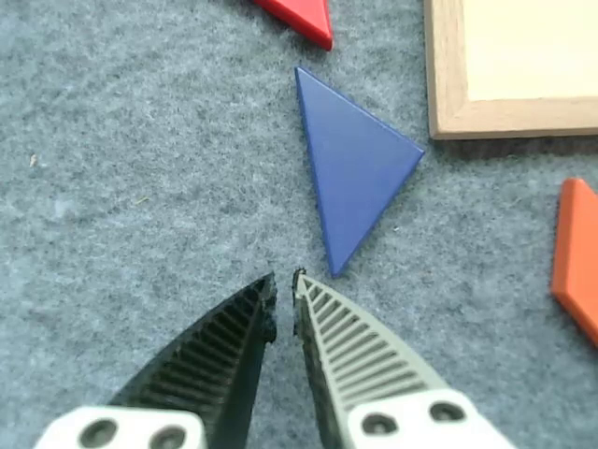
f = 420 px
What distance is the dark blue triangle near (350, 172) from the camera at?

4.9 inches.

What distance is point (148, 259) from the camera at?

5.4 inches.

What distance is point (128, 102) from the camera at?

5.5 inches.

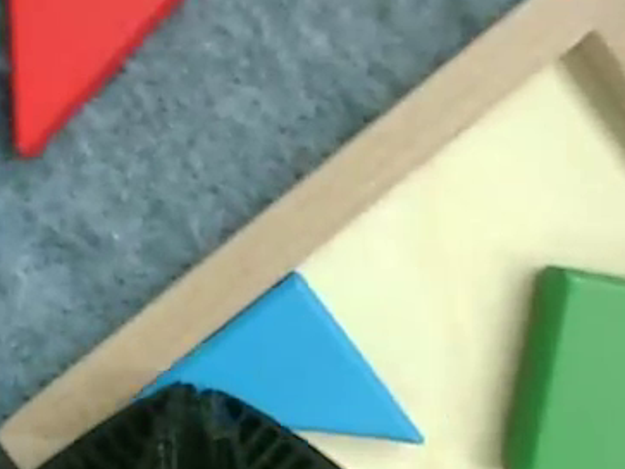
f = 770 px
What distance is the light blue triangle near (286, 366) from the camera at?

4.8 inches.

What distance is point (16, 330) from the camera at?

4.9 inches.

What distance is point (560, 76) from the camera at?

5.2 inches.

